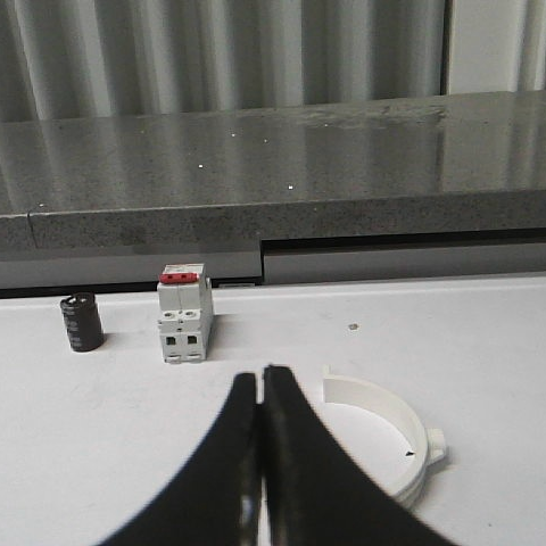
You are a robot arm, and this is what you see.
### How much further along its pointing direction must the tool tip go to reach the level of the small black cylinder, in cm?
34.0 centimeters

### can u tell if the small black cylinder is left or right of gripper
left

